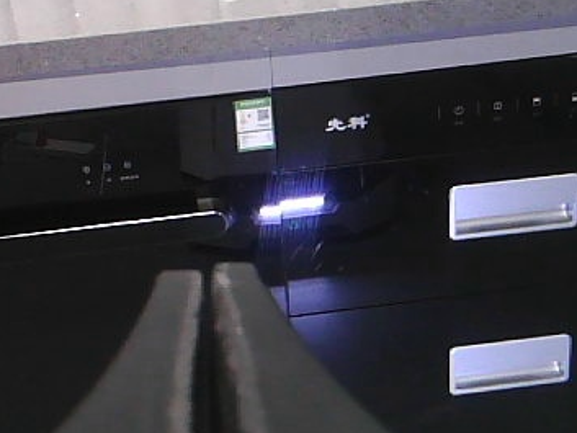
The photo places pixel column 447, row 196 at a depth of 41.1 inches.
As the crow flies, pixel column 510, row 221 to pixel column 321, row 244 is 9.5 inches.
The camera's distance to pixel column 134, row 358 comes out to 3.6 inches.
